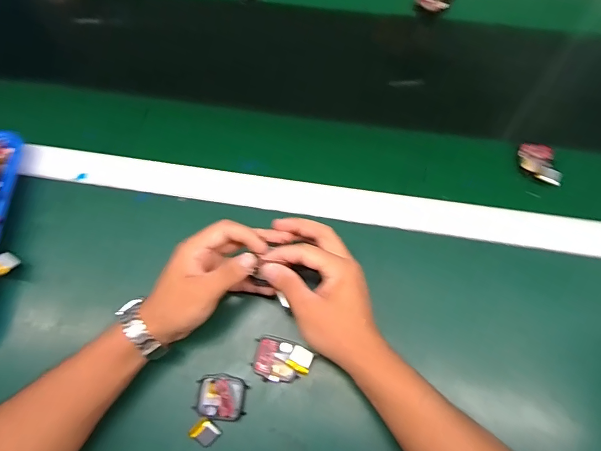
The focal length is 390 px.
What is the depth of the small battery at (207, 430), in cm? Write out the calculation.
Edges: (195, 441), (214, 423)
Physical span ≈ 2.3 cm
Span in the image = √((214 − 195)² + (441 − 423)²) = 26 px
Depth = focal length × physical span / span in the image = 390 × 2.3 / 26 = 34.5 cm
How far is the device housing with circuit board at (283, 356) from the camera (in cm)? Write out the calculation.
Edges: (253, 357), (314, 356)
Physical span ≈ 5.8 cm
Span in the image = √((314 − 253)² + (357 − 356)²) = 61 px
Depth = focal length × physical span / span in the image = 390 × 5.8 / 61 = 37.1 cm
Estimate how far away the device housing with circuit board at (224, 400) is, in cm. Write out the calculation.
Edges: (196, 397), (245, 397)
Physical span ≈ 4.6 cm
Span in the image = 245 − 196 = 49 px
Depth = focal length × physical span / span in the image = 390 × 4.6 / 49 = 36.6 cm
